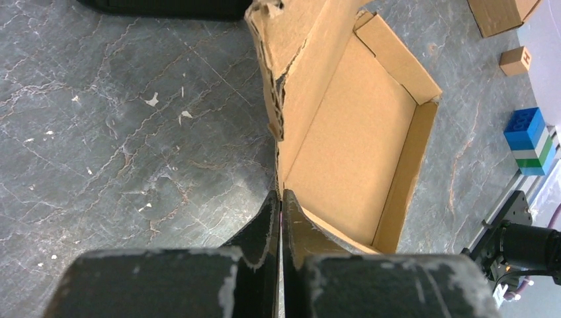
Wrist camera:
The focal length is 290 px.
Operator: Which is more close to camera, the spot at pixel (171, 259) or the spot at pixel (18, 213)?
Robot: spot at pixel (171, 259)
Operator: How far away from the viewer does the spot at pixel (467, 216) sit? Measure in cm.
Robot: 40.9
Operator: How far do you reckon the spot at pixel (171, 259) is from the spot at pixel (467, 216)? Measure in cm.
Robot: 47.1
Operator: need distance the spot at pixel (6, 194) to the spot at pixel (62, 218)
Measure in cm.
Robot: 3.1
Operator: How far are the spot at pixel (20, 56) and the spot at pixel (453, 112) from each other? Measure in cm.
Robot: 45.6
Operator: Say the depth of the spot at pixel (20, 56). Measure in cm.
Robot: 17.1
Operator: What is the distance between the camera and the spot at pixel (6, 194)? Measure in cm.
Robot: 16.7
